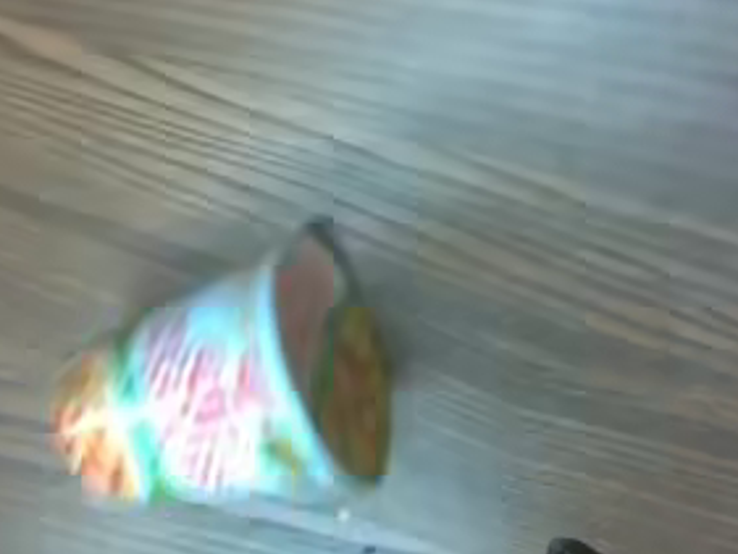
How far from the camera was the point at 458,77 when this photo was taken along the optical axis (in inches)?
13.23

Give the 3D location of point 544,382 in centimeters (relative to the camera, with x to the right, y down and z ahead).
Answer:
(6.8, 4.2, 35.4)

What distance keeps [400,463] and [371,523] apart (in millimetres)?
31

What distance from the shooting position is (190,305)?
29.6cm

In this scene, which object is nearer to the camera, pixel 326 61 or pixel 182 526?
pixel 326 61

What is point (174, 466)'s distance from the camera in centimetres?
28.8

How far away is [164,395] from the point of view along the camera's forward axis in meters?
0.283

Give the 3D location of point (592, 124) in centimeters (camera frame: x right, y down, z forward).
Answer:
(8.2, -5.7, 33.4)

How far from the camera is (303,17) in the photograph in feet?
1.111

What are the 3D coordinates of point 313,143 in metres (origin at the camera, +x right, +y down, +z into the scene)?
(-0.023, -0.054, 0.347)

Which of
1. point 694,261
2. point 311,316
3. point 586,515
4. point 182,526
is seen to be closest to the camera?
point 311,316

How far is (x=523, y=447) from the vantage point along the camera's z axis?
0.359 m

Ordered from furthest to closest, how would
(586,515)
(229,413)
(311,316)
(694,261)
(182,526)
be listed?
1. (182,526)
2. (586,515)
3. (694,261)
4. (311,316)
5. (229,413)

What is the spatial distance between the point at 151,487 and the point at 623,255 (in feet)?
0.646

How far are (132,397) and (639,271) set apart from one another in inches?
7.70

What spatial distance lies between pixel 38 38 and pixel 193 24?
7.1cm

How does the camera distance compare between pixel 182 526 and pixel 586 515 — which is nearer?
pixel 586 515

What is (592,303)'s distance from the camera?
13.61 inches

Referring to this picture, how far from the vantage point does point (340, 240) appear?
0.353m

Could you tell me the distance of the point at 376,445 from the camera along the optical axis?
0.327m

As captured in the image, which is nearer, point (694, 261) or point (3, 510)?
point (694, 261)

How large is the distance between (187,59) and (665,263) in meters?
0.204

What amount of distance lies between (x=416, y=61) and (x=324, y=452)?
156 millimetres
